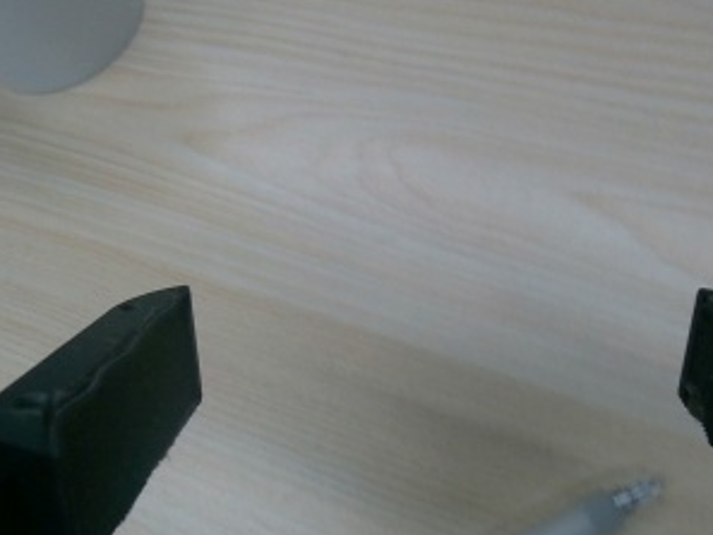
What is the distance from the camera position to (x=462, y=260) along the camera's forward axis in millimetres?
179

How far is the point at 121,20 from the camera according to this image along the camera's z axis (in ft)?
0.800

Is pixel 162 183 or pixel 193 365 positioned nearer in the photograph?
pixel 193 365

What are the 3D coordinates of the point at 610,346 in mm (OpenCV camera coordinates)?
(80, 25, 159)

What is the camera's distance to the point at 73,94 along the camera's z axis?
0.246 meters

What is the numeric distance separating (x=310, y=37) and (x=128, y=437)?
203 mm

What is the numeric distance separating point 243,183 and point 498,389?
123 mm

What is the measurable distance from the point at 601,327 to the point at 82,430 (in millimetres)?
148

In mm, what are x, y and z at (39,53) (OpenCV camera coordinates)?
(-135, -91, 231)

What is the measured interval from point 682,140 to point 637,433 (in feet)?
0.346

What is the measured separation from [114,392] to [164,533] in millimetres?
121

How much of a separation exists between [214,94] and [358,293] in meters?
0.114

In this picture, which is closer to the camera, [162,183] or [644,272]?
[644,272]

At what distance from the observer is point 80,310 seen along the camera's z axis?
201 mm

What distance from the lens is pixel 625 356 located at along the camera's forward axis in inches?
6.18

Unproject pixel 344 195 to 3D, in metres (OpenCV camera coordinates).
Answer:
(-0.004, -0.027, 0.198)

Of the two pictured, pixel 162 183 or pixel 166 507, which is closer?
pixel 166 507

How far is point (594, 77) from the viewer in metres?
0.196

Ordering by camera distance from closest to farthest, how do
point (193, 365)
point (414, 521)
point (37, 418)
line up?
1. point (37, 418)
2. point (193, 365)
3. point (414, 521)

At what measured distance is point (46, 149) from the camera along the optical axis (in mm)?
236

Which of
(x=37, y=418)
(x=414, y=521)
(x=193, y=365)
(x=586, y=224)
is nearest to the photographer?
(x=37, y=418)

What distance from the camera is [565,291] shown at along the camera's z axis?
168mm

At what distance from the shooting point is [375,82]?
0.215m
